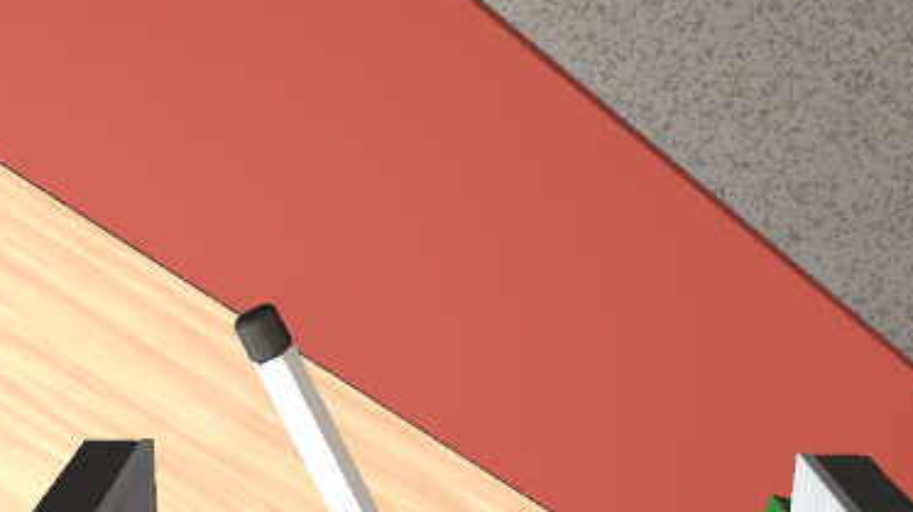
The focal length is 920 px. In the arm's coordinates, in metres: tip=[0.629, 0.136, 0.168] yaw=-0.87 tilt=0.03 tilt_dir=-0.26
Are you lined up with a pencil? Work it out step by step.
Pencil: at (326, 456)
Going straight down, the gripper lands at: (445, 343)
Gap right in the picture ≈ -0.027 m
Gap up in the picture ≈ -0.023 m
Picture right, in the arm's axes = (cos(yaw), sin(yaw)) = (cos(-0.87), sin(-0.87)) = (0.645, -0.764)
Picture up, in the arm's axes = (-sin(yaw), cos(yaw)) = (0.764, 0.645)
Move = gap right · picture right + gap up · picture up = -0.027 · (0.645, -0.764) + (-0.023) · (0.764, 0.645) = (-0.035, 0.006) m
New position = tip + move = (0.629, 0.136) + (-0.035, 0.006) = (0.594, 0.142) m
Length of the move = √((-0.035)² + 0.006²) = 0.036 m
Lined up (within 0.02 m)? 0.036 ≥ 0.02, so no
